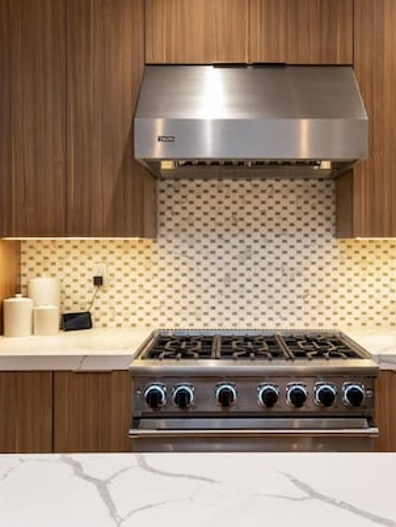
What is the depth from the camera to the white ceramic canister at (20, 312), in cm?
260.4
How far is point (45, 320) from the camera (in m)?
2.637
